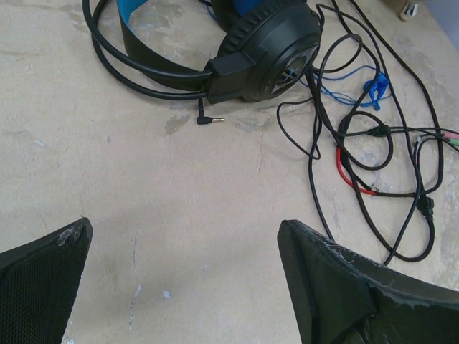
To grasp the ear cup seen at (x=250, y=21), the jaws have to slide right.
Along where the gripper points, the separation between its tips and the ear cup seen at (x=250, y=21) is 7.6 inches.
